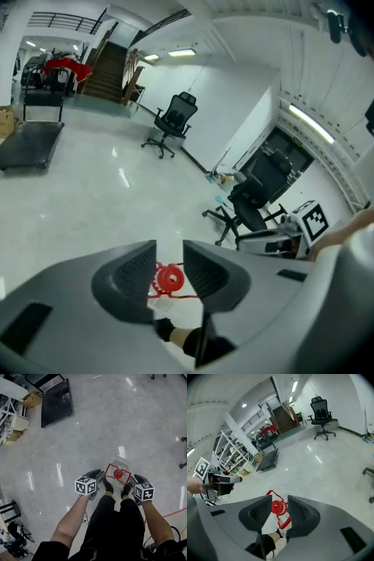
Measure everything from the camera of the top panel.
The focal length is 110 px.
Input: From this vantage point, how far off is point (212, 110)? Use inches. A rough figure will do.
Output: About 89 inches.
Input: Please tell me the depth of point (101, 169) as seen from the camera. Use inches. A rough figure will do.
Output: About 36 inches.
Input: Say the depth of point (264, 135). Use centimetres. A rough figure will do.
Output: About 344 centimetres.
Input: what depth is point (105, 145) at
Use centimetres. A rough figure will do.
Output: About 120 centimetres.
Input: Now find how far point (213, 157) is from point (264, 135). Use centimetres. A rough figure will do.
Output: About 273 centimetres.
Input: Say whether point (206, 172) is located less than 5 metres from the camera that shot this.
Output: Yes.
